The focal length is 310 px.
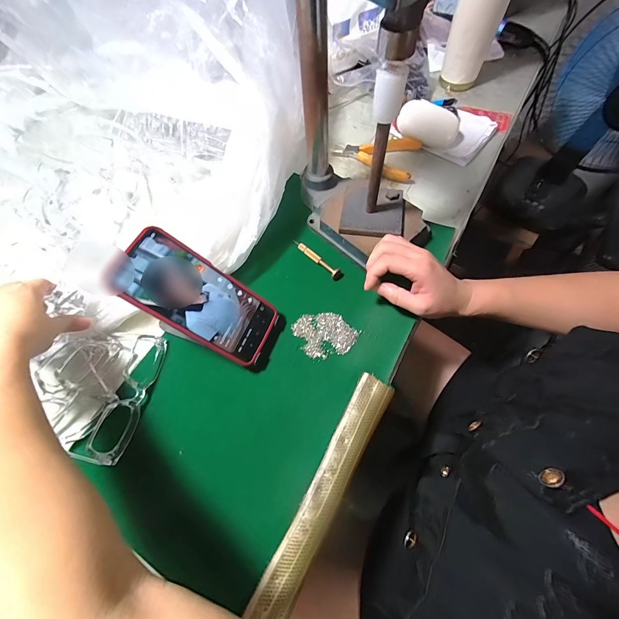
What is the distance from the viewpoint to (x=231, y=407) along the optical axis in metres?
0.353

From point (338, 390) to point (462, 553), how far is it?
17.9 cm

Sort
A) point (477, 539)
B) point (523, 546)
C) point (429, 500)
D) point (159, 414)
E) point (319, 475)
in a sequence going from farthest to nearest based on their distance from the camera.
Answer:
point (159, 414), point (319, 475), point (429, 500), point (477, 539), point (523, 546)

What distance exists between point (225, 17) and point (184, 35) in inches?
2.21

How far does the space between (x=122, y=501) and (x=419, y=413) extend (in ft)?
1.456

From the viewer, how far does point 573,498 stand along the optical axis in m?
0.184

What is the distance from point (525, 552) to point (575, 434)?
0.082 m

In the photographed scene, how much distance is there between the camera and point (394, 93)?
26.4cm

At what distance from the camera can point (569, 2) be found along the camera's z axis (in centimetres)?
69.4

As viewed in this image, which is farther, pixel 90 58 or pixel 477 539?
pixel 90 58

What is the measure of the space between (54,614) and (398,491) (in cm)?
49.0

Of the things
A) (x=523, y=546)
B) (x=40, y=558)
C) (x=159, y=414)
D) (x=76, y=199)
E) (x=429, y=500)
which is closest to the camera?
(x=40, y=558)

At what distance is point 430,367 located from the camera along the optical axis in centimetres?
53.3

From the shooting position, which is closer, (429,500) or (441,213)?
(429,500)

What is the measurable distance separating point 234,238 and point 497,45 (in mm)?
667

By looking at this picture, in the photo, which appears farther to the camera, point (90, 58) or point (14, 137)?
point (14, 137)

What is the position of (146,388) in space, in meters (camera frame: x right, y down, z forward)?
(-0.191, 0.092, 0.360)

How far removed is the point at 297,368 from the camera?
0.364m

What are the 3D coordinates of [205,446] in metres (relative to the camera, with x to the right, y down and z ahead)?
(-0.113, 0.149, 0.334)

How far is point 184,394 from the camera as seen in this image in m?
0.363

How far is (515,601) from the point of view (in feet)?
0.544

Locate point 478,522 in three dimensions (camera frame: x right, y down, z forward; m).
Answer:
(0.115, 0.144, 0.207)

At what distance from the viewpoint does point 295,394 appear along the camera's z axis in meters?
0.354
